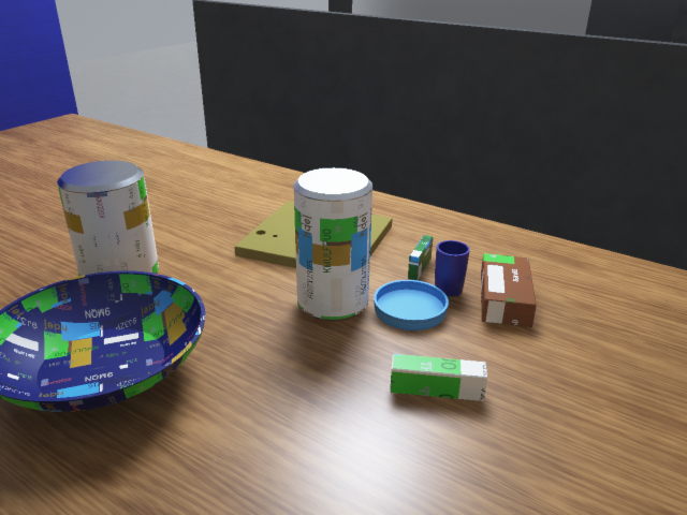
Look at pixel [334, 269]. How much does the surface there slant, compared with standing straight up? ~0 degrees
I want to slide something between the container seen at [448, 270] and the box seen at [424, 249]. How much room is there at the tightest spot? ~17 mm
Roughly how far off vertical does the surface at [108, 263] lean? ~0 degrees
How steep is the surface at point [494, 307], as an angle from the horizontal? ~90 degrees
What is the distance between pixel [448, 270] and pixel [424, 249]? ~49 mm
